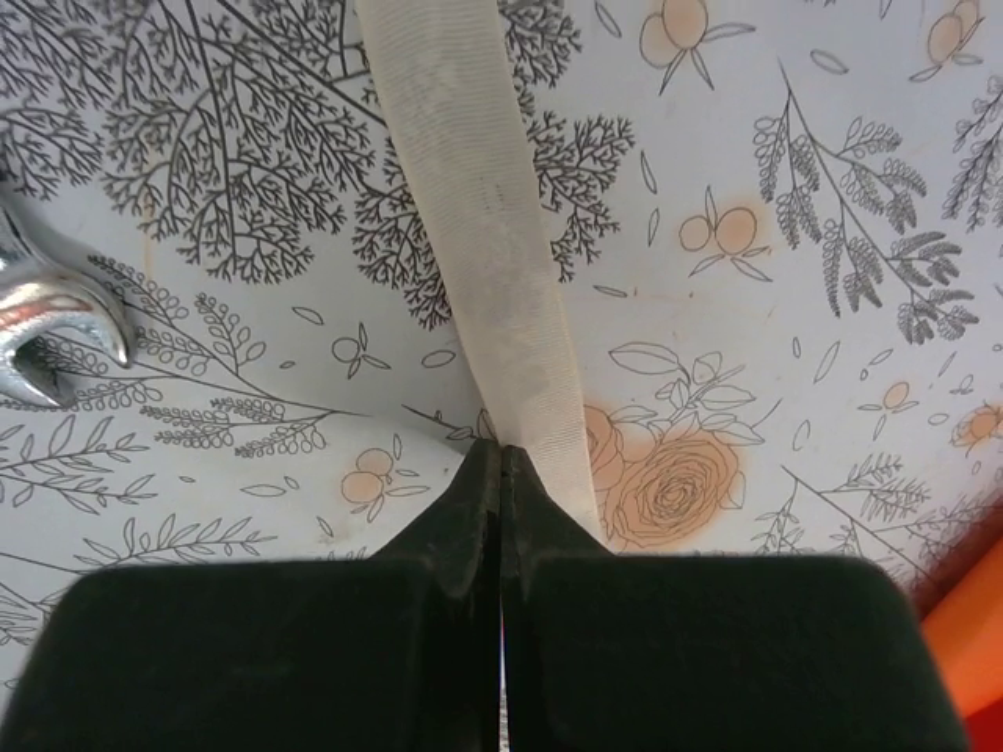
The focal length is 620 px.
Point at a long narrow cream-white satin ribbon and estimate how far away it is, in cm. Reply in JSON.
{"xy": [436, 50], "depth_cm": 10.8}
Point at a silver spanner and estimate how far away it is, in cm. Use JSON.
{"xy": [47, 296], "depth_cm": 10.5}
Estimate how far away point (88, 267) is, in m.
0.109
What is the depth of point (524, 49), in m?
0.112
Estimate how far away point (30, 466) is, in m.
0.122
